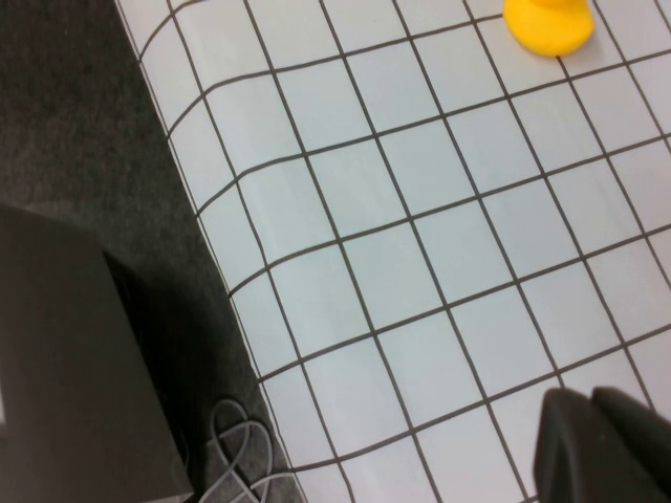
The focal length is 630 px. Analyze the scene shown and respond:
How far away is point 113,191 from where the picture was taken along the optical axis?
2.741 feet

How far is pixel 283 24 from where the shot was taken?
347mm

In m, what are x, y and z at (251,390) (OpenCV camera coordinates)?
(-0.096, 0.167, 0.801)

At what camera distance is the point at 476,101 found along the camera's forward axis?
0.356 meters

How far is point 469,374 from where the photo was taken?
320mm

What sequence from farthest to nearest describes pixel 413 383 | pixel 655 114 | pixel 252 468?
pixel 252 468 → pixel 655 114 → pixel 413 383

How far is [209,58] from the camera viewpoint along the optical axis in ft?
1.095

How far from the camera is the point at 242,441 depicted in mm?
776

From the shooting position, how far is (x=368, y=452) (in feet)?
0.997

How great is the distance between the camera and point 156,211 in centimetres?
83.5

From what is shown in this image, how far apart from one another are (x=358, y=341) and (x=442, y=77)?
15.7 centimetres

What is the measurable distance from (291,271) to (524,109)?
0.163 m

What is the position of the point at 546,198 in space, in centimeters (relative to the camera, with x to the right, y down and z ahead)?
(12.0, -3.3, 34.9)

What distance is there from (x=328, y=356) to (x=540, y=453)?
7.90 inches

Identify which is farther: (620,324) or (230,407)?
(230,407)

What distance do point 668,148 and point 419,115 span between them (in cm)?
14.8

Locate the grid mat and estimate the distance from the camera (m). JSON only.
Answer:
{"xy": [418, 209], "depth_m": 0.336}

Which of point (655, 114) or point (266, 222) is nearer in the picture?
point (266, 222)
